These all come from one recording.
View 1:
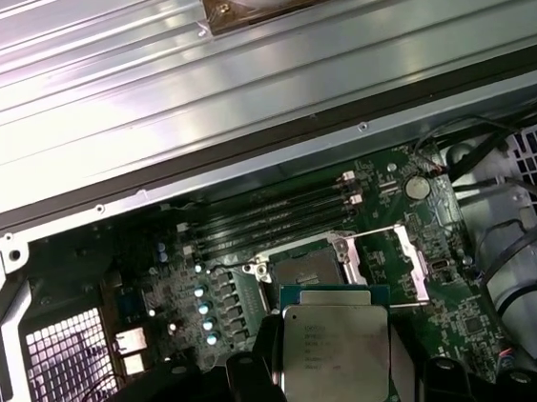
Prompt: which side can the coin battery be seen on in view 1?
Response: Right.

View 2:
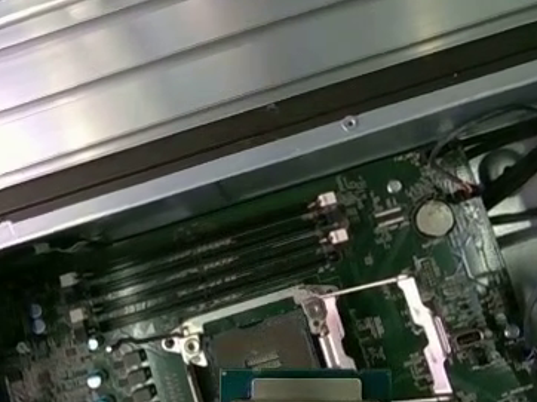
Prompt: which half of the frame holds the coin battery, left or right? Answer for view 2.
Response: Right.

